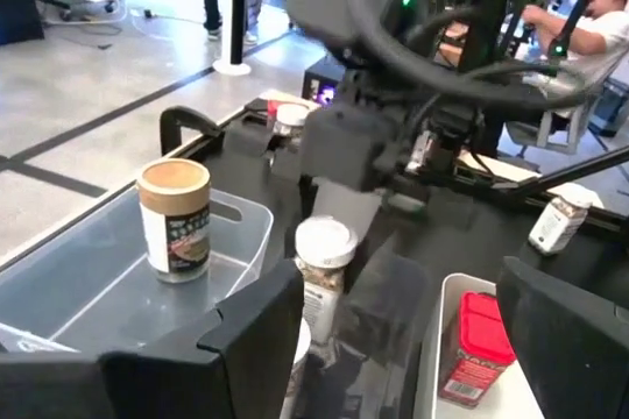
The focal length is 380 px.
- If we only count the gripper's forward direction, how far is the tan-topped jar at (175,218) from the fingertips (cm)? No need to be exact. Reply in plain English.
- Depth-wise, along the approach, the tan-topped jar at (175,218) lies in front of the fingers by 22cm.
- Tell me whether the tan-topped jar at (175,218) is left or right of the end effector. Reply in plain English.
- Horizontally, the tan-topped jar at (175,218) is offset from the gripper to the left.
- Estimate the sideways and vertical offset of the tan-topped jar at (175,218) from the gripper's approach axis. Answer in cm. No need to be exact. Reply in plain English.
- In the end effector's frame, pointing the fingers straight at the tan-topped jar at (175,218) calls for a shift of 18cm to the left and 6cm down.
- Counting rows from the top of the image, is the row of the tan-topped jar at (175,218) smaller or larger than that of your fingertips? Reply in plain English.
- The row number is smaller for the tan-topped jar at (175,218).
